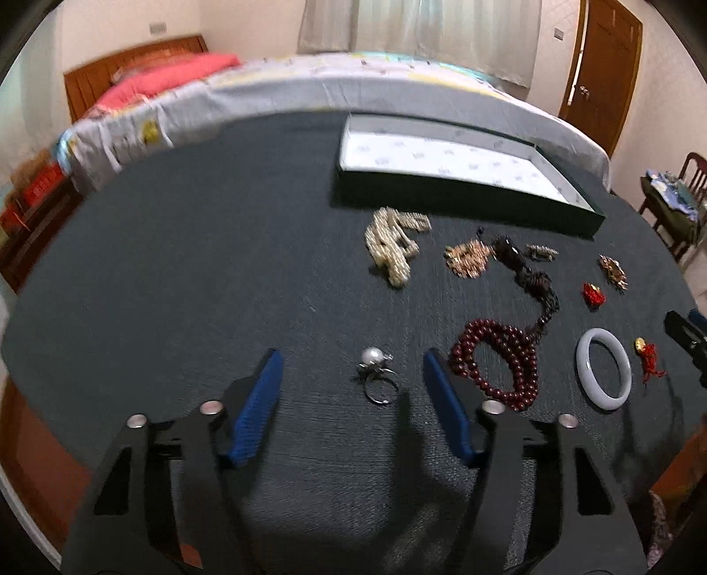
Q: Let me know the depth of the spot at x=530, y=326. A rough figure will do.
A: 16 centimeters from the camera.
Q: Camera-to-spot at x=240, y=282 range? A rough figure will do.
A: Looks like 18 centimeters.
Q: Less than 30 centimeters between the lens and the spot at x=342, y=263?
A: yes
